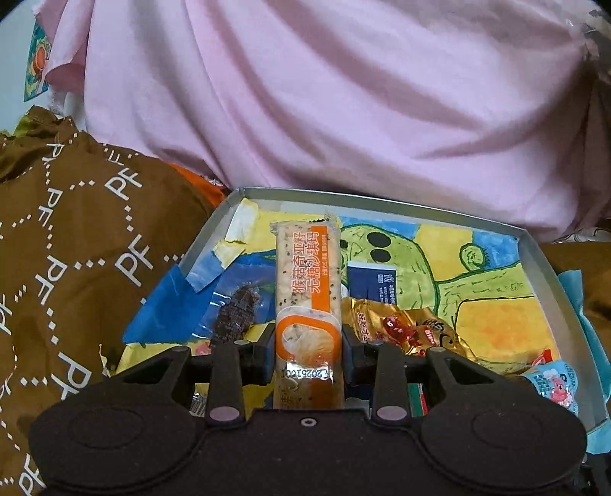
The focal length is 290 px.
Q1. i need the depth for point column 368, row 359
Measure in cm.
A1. 10.4cm

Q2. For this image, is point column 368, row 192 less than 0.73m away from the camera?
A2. yes

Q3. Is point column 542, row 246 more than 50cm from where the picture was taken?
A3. no

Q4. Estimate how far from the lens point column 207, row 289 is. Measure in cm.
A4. 22.8cm

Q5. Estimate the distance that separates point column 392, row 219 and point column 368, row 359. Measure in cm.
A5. 23.0cm

